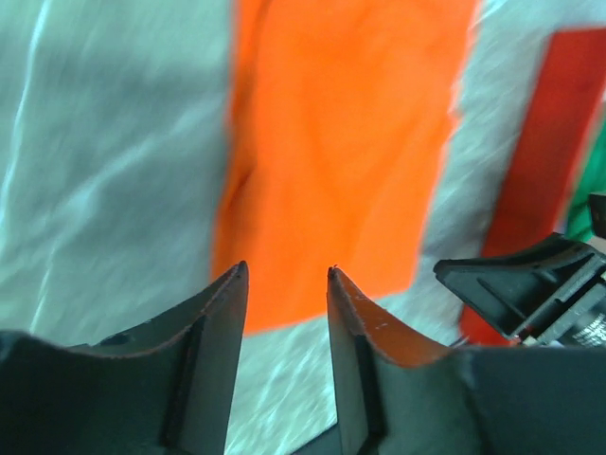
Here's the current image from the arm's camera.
[request] What's the distance to the surface at (x=229, y=116) from the camera position?
[reply] 7.8 inches
[request] The surface at (x=255, y=206) is how far from the camera?
[reply] 8.6 inches
[request] How far away does the surface at (x=171, y=40) sit from the point where this was shot?
[reply] 6.5 inches
[request] Which lies at the greater depth: the surface at (x=580, y=60) or the surface at (x=593, y=187)?
[reply] The surface at (x=593, y=187)
[request] Do you think the surface at (x=450, y=58) or the surface at (x=189, y=349) is closer to the camera?
[reply] The surface at (x=189, y=349)
